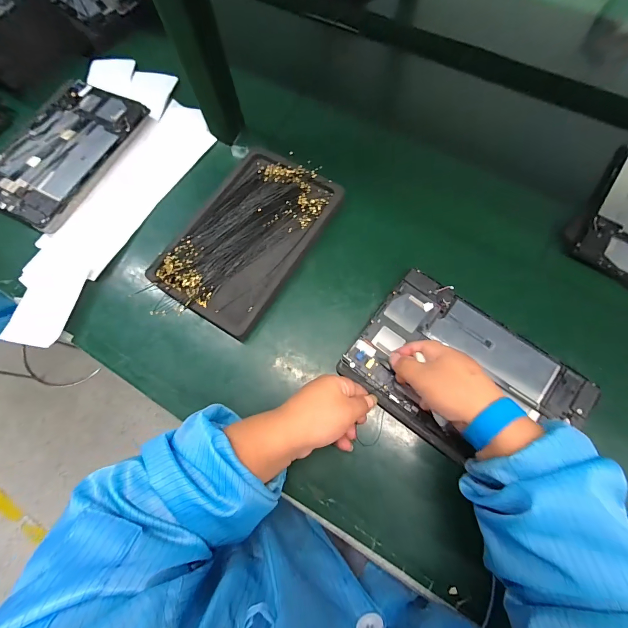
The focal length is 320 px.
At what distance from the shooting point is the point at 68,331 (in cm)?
39.7

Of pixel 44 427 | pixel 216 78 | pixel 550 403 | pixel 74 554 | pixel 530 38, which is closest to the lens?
pixel 74 554

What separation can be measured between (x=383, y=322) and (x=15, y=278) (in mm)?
498

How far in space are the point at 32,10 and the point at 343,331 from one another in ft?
2.28

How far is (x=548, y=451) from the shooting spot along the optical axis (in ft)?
0.73

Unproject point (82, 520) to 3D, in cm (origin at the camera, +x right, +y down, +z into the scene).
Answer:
(-15.6, 14.0, 21.4)

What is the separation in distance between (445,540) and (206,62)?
1.932 ft

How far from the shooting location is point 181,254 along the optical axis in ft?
1.35

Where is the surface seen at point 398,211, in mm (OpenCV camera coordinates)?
(123, -150, 463)

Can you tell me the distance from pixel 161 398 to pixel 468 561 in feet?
1.19

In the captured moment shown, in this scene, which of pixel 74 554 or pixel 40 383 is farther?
pixel 40 383

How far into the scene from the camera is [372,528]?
329 millimetres

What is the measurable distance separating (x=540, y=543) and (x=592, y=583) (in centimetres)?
2.9

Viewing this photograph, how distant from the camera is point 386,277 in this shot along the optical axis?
41.9 centimetres

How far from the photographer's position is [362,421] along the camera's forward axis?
350 millimetres

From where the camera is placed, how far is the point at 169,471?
24.3cm

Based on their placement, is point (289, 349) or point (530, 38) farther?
point (530, 38)

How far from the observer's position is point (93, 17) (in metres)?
0.58

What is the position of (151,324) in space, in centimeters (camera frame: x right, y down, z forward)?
(-20.6, 1.4, 40.3)

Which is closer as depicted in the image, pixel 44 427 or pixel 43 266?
pixel 43 266

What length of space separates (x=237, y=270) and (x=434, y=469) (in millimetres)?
327

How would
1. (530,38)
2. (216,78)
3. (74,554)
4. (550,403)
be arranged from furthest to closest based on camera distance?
(530,38) → (216,78) → (550,403) → (74,554)

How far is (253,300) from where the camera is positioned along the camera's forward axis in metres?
0.40
